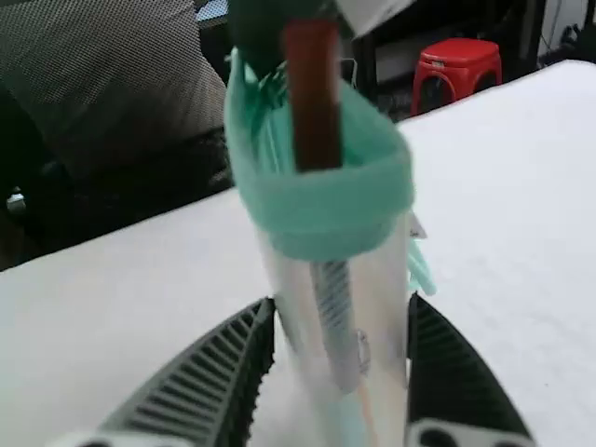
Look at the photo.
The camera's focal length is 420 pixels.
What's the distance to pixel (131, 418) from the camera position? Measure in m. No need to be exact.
0.08 metres
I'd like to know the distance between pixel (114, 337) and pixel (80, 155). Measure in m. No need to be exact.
0.40 metres
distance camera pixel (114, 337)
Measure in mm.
343 millimetres
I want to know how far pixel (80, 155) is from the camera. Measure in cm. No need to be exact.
64 centimetres
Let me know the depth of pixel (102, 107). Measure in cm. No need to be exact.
60 centimetres
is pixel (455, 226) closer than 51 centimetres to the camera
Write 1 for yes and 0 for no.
1
